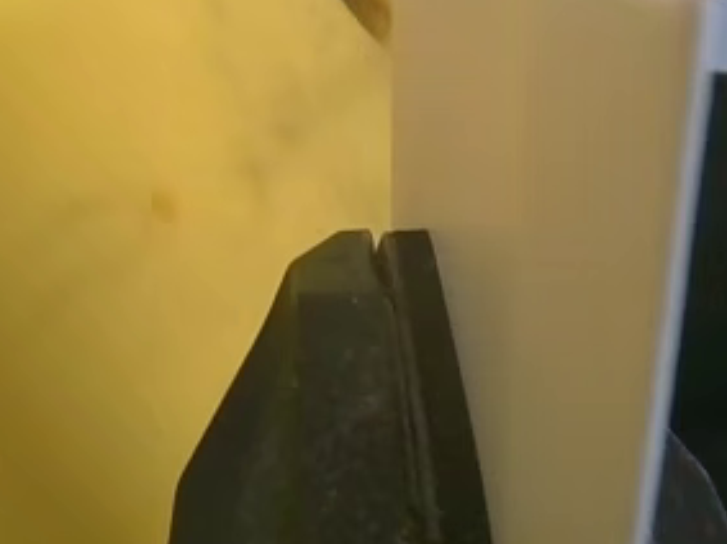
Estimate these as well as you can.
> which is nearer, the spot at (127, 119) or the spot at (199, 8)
spot at (127, 119)
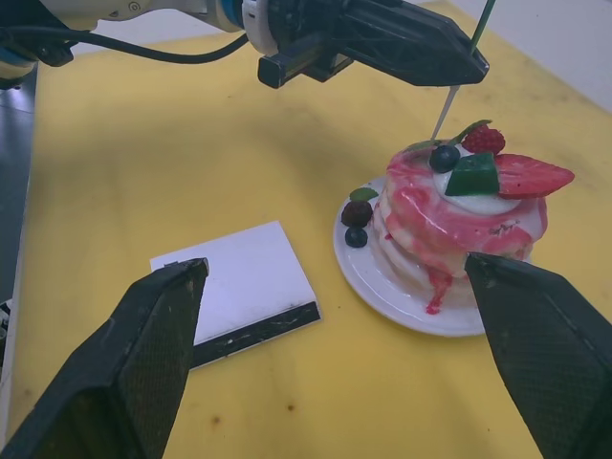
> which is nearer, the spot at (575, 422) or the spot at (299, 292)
spot at (575, 422)
